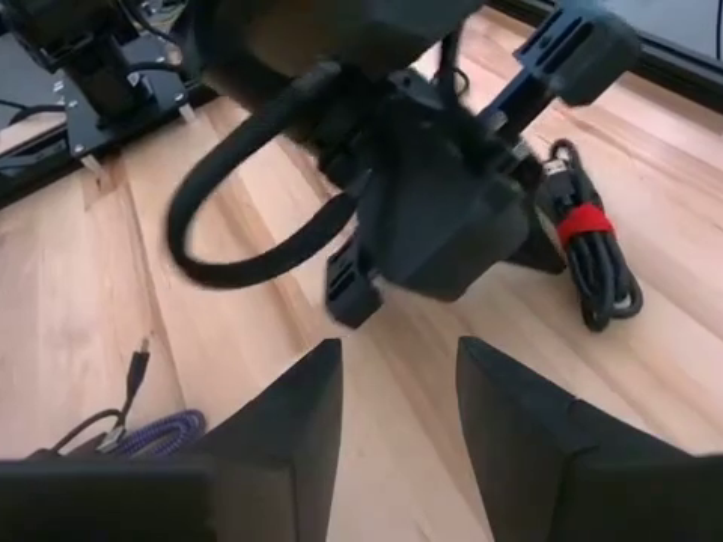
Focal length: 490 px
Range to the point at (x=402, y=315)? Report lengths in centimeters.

approximately 29 centimeters

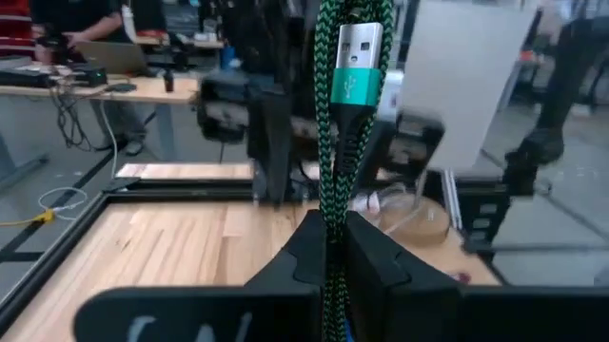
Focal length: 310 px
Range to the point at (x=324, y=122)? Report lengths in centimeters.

approximately 10 centimeters

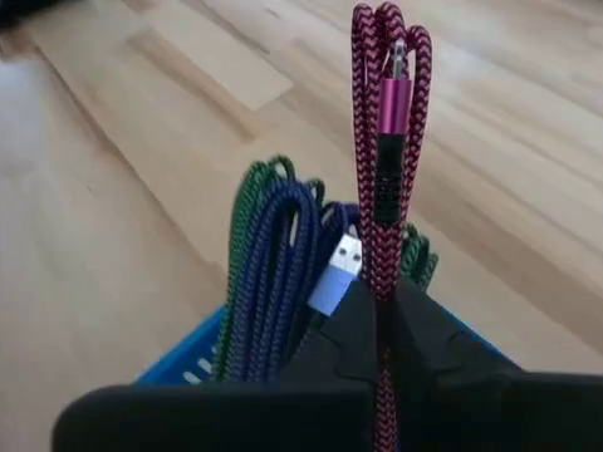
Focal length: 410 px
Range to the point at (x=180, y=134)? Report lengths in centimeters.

approximately 31 centimeters

